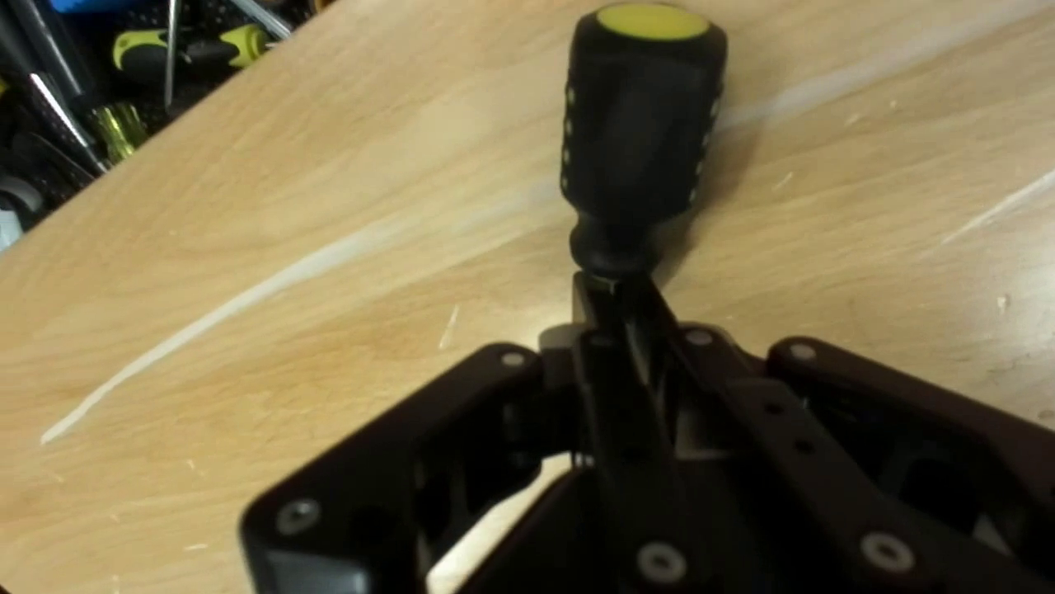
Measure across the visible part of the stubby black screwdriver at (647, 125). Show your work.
True size ~ 3.2 cm
Endpoints: (564, 115), (711, 133)
Size in pixels = sqrt((711 - 564)**2 + (133 - 115)**2) = 148 px
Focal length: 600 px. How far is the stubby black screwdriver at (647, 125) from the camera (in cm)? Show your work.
Depth = focal length * true size / size in pixels = 600 * 3.2 / 148 = 13.0 cm
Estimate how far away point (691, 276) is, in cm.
17.4
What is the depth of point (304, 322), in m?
0.216
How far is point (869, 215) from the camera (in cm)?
15.4
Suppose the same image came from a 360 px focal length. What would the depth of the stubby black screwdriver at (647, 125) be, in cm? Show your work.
Depth = focal length * true size / size in pixels = 360 * 3.2 / 148 = 7.8 cm
